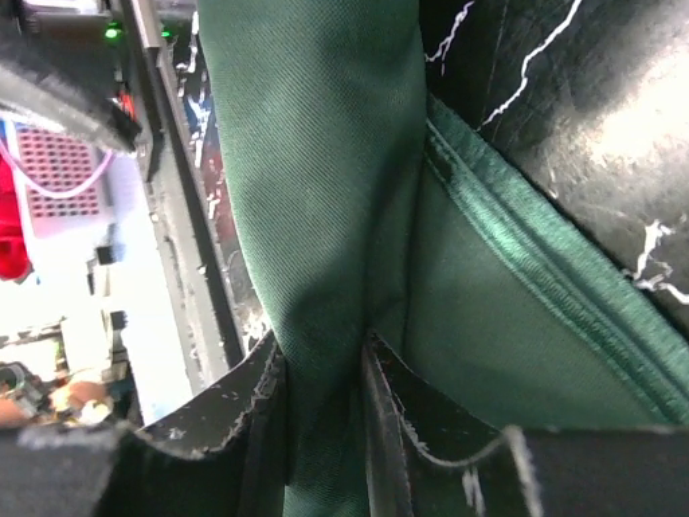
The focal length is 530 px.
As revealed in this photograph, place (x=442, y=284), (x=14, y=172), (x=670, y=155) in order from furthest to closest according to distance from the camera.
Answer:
(x=14, y=172), (x=442, y=284), (x=670, y=155)

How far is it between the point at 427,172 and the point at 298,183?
0.032m

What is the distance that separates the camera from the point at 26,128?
0.679 meters

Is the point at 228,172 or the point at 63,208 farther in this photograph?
the point at 63,208

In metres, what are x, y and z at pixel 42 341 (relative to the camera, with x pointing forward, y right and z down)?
(1.051, -0.618, 0.170)

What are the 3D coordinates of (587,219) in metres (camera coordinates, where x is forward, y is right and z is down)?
(0.095, 0.044, -0.007)

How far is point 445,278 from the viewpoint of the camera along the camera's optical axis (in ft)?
0.413

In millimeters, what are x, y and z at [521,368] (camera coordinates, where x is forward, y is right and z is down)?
(111, 37, 23)

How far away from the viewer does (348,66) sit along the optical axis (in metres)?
0.111

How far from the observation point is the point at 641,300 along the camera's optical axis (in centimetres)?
8.7

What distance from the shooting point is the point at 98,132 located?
0.092m

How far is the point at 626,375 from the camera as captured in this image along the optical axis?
3.59 inches

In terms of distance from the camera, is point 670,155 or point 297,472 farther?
point 297,472

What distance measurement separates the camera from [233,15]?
0.117 meters

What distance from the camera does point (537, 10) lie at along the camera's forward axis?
9.7 cm

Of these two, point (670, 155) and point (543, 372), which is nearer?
point (670, 155)

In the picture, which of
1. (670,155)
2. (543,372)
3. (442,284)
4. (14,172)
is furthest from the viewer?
(14,172)

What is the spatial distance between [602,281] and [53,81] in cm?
10.0

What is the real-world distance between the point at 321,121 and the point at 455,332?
5.8cm

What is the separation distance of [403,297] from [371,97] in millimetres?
50

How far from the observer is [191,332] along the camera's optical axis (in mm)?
386

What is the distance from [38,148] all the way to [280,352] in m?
0.699
